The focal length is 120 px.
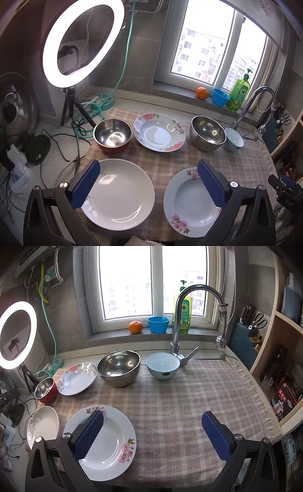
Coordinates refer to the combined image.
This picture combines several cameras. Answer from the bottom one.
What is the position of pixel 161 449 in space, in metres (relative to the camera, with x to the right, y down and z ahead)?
(0.022, 0.171, 0.239)

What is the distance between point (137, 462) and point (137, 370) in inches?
10.04

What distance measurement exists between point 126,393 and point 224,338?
420 mm

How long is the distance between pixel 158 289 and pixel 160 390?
53.5cm

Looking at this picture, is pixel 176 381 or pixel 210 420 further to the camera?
pixel 176 381

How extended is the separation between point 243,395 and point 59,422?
637mm

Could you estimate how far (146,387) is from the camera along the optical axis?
37.8 cm

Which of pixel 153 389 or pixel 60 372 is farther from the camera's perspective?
pixel 60 372

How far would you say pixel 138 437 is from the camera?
26.0 cm

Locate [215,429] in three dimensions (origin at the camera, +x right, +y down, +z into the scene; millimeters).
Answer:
(53, 43, 79)

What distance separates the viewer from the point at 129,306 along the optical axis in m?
0.580

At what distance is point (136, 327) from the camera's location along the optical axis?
1.782 feet

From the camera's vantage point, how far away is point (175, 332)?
0.406 meters

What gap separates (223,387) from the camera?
0.371 meters

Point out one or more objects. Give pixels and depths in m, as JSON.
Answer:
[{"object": "checked tablecloth", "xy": [180, 393], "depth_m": 0.359}, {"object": "faucet", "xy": [177, 319], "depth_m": 0.368}]

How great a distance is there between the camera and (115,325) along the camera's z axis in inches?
24.50

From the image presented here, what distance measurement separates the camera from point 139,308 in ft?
1.954

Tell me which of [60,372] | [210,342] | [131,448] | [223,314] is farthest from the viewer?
[210,342]
